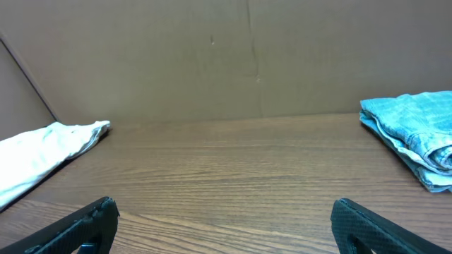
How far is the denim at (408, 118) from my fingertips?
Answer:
~41.8 cm
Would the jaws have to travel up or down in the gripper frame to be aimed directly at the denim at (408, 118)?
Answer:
down
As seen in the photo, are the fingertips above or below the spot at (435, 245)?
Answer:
above
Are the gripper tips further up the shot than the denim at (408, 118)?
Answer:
no
